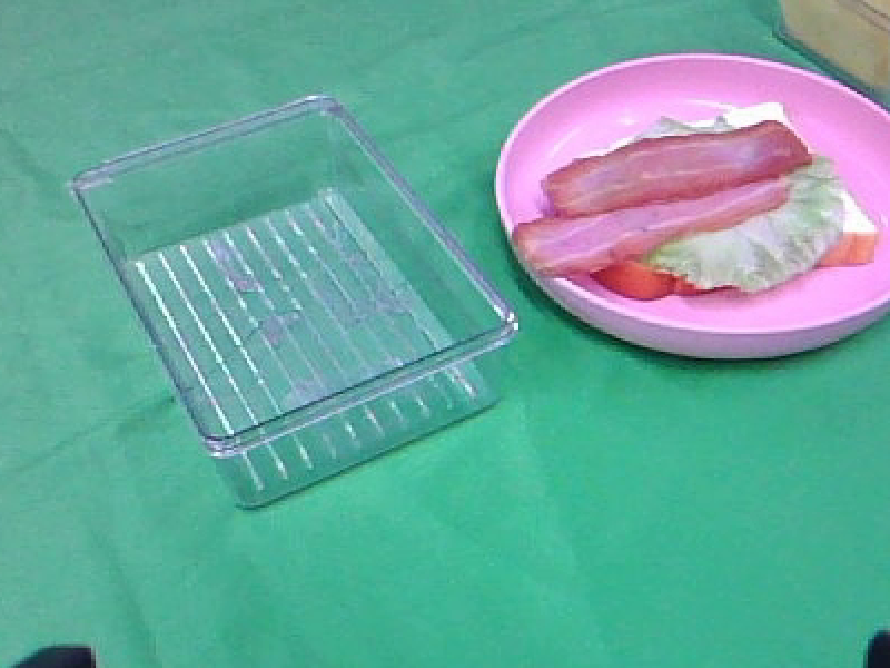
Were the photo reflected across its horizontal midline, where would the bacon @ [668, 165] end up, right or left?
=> right
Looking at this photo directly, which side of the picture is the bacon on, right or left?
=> right
